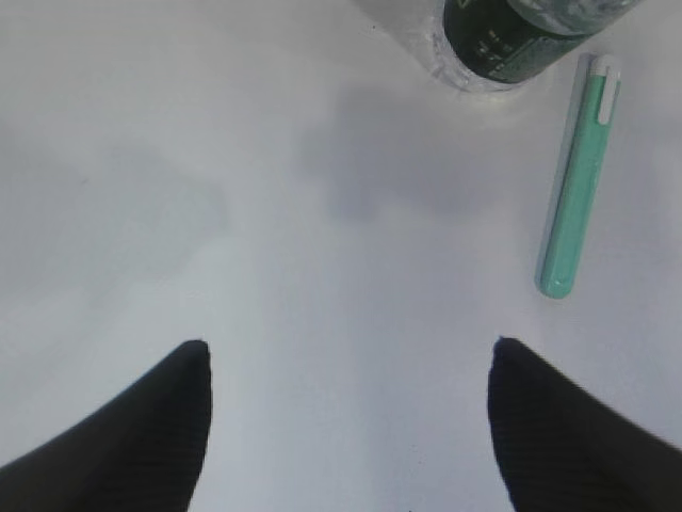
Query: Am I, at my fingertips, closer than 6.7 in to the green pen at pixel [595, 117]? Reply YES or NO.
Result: NO
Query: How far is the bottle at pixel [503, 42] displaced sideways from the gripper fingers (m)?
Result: 0.061 m right.
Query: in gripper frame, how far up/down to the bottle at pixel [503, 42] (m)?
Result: The TCP, moving up or down in the tool frame to center on the bottle at pixel [503, 42], needs to go 0.073 m up.
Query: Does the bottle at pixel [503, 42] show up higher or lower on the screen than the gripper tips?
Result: In the picture, the bottle at pixel [503, 42] appears higher than the gripper tips.
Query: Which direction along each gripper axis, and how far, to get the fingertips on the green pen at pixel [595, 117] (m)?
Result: You'd move 0.125 m right, 0.037 m up and 0.175 m forward.
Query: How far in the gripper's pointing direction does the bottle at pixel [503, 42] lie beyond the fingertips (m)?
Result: It's 0.124 m.
